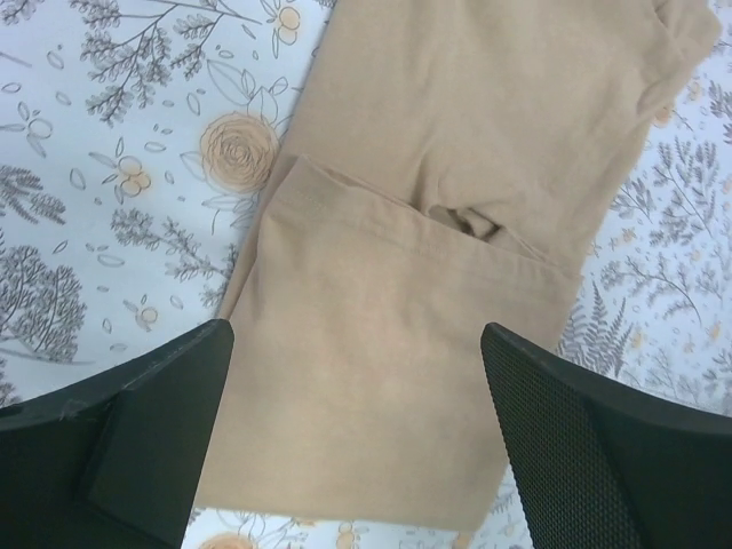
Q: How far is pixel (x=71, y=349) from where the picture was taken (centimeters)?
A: 21.1 centimetres
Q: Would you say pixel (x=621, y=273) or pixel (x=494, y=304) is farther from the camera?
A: Pixel (x=621, y=273)
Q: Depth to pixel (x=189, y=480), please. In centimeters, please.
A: 11.7 centimetres
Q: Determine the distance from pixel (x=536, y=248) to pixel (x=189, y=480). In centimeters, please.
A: 26.8 centimetres
